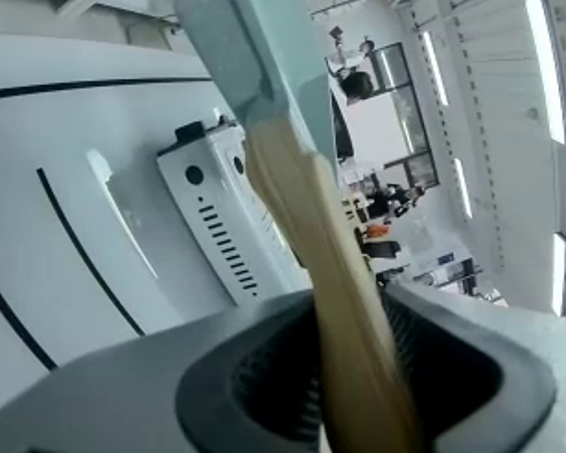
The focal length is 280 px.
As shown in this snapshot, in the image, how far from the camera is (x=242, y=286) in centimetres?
37.0

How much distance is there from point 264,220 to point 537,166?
11.653 ft

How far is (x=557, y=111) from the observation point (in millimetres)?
1257

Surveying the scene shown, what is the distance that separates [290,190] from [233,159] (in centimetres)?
25.5

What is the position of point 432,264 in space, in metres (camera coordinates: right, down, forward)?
(2.611, 0.787, 4.602)

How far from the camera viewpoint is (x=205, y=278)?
374mm

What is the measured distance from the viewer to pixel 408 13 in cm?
334.0

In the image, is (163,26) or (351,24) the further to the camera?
(351,24)

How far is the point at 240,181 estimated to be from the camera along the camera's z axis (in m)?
0.34

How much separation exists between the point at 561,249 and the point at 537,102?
157.3 cm

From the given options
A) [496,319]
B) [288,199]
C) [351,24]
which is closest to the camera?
[496,319]

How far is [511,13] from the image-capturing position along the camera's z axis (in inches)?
63.42

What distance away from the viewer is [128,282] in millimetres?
270

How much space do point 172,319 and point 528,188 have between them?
13.230 feet

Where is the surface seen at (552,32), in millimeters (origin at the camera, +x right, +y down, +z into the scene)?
(1720, -1214, 958)

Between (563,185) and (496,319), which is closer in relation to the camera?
(496,319)

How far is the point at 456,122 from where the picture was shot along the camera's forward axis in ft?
11.78
